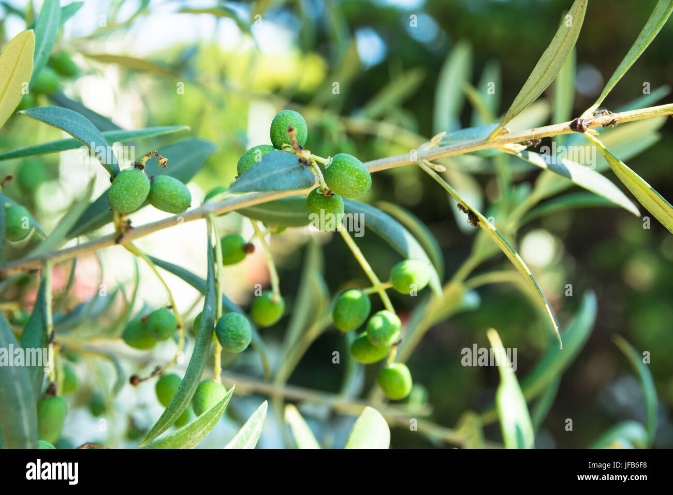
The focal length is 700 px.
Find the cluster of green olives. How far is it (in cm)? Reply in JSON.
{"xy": [380, 325], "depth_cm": 23.9}
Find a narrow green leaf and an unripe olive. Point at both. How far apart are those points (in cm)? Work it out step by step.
Narrow green leaf: at (193, 361), depth ≈ 19.3 cm
Unripe olive: at (51, 418), depth ≈ 23.6 cm
Difference across the image ≈ 6.2 cm
Depth difference = 23.6 - 19.3 = 4.3 cm
Straight-line distance = sqrt(difference across the image^2 + depth difference^2) = sqrt(6.2^2 + 4.3^2) = 7.5 cm
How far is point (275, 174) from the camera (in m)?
0.184
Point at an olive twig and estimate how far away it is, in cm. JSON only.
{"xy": [219, 293], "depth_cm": 20.7}
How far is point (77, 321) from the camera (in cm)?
30.0
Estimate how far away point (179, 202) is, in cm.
20.6
